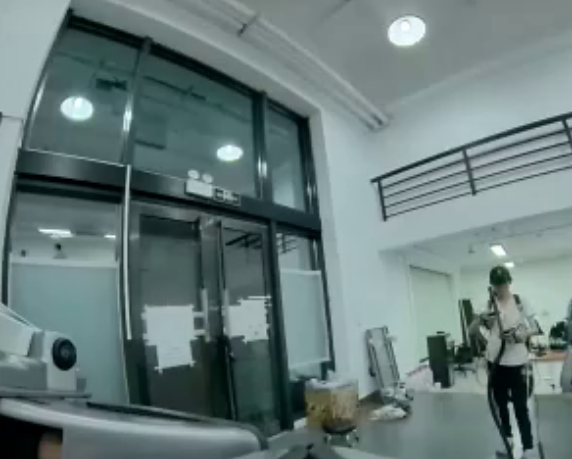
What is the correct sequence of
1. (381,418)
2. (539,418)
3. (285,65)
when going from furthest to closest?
(285,65), (381,418), (539,418)

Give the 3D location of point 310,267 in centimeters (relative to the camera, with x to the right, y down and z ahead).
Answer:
(32.5, 50.3, 392.2)

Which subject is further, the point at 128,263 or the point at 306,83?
the point at 306,83

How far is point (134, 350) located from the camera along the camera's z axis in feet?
6.839

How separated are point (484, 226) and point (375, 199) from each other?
5.929ft

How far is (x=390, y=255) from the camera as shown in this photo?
15.676 ft

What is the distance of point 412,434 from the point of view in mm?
2278

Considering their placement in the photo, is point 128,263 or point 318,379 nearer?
point 128,263

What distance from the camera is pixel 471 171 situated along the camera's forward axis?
3.862m

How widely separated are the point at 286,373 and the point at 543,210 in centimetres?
378.1

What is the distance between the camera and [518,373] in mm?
1669

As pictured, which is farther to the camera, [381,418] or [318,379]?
[318,379]

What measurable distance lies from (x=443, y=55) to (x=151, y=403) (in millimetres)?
5639

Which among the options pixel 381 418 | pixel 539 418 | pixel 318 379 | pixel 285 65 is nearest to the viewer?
pixel 539 418

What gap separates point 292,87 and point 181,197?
8.042 feet

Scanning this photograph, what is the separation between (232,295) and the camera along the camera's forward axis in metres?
2.889

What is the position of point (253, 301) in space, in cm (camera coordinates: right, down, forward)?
(-34.6, 74.0, 303.6)

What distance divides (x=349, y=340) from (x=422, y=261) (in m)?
2.986

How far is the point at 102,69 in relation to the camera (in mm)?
2775

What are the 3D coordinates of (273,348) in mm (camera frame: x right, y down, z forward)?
(-151, 1273, 3023)

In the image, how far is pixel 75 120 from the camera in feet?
8.101

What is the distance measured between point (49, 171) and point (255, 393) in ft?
8.973

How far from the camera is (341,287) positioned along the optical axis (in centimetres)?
374.4
